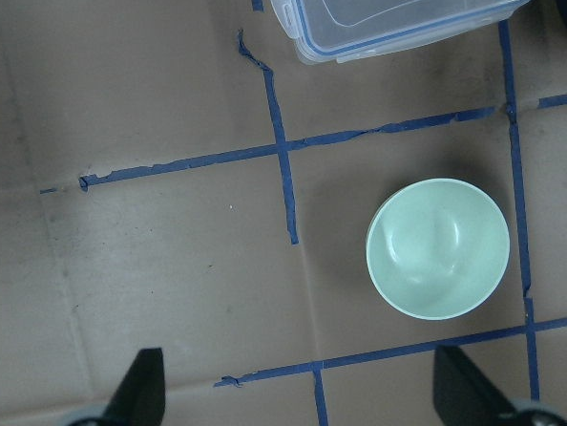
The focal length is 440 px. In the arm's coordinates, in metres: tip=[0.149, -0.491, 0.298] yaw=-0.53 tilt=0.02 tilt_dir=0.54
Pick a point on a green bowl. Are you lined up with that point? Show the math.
Green bowl: at (438, 237)
Going straight down, the gripper lands at: (273, 231)
Error right in the image: about 0.173 m
Error up in the image: about -0.008 m
Image right, in the arm's axes = (cos(yaw), sin(yaw)) = (cos(-0.53), sin(-0.53)) = (0.863, -0.506)
Image up, in the arm's axes = (-sin(yaw), cos(yaw)) = (0.506, 0.863)
Move = error right * image right + error up * image up = 0.173 * (0.863, -0.506) + (-0.008) * (0.506, 0.863) = (0.145, -0.094) m
New position = tip + move = (0.149, -0.491) + (0.145, -0.094) = (0.294, -0.585) m
Length of the move = sqrt(0.145^2 + (-0.094)^2) = 0.173 m
Lined up (within 0.02 m)? 0.173 >= 0.02, so no
